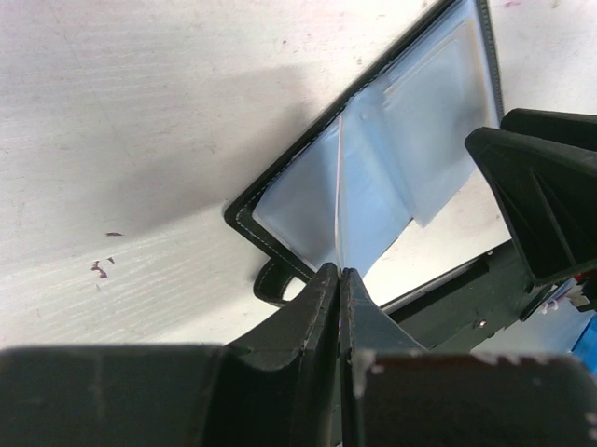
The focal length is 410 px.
From the wrist camera view, how far is the card holder near (401, 118) from the fingertips? Reply in plain English.
Straight-line range from the fingertips to the card holder near (401, 118): 86 mm.
